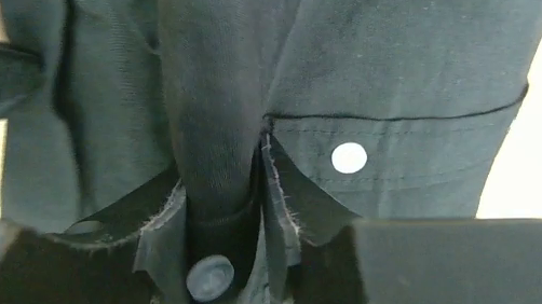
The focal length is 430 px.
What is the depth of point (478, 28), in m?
0.18
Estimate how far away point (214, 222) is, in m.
0.11
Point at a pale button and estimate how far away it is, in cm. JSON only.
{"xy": [348, 156], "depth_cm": 18.8}
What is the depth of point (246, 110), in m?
0.12
